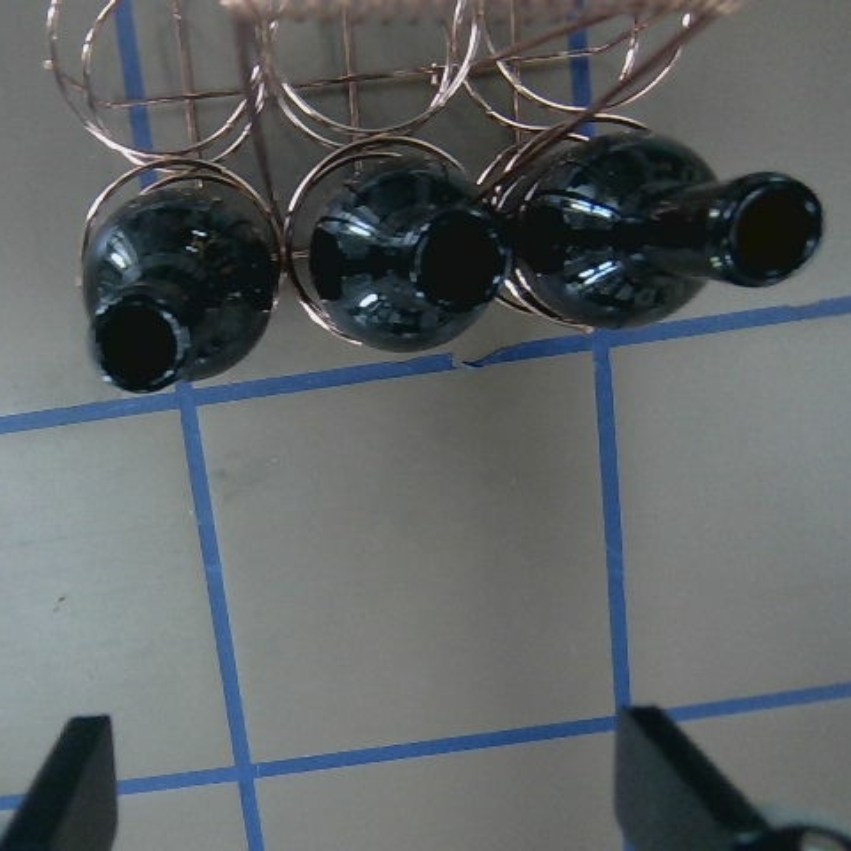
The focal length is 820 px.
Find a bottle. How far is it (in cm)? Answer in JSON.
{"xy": [181, 265], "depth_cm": 24.1}
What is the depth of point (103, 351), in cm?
21.1
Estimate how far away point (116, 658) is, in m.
0.50
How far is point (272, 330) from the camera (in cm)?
46.0
